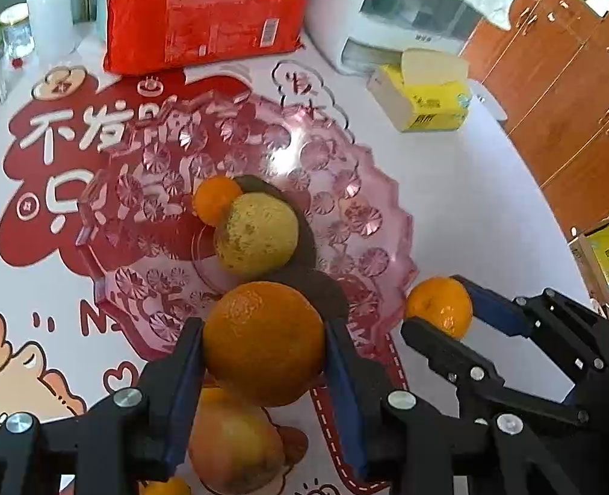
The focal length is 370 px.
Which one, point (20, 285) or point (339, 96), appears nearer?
point (20, 285)

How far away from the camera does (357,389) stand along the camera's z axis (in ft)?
0.279

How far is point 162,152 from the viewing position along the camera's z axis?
1.014 ft

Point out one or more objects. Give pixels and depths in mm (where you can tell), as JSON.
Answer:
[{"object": "small mandarin", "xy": [215, 200], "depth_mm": 310}, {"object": "apple", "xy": [233, 441], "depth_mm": 205}, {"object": "yellow tissue box", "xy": [423, 99], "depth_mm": 473}, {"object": "pink glass bowl", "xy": [357, 194]}]

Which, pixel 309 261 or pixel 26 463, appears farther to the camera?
pixel 309 261

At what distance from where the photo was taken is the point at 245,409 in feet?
0.757

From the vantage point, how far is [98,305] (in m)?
0.209

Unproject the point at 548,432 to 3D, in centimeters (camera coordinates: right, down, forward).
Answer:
(11.4, 8.3, 12.6)

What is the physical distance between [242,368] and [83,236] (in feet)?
0.627

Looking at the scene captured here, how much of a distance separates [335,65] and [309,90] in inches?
2.89

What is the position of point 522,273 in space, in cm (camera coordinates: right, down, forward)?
(30.9, 3.8, 45.9)

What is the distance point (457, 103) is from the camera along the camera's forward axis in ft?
1.631

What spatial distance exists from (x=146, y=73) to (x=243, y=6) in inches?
6.04

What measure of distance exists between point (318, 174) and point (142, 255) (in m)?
0.189

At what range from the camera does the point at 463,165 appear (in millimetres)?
519

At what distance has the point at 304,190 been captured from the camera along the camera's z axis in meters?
0.371

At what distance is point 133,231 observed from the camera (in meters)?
0.278

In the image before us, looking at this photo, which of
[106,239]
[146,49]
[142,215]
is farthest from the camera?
[146,49]
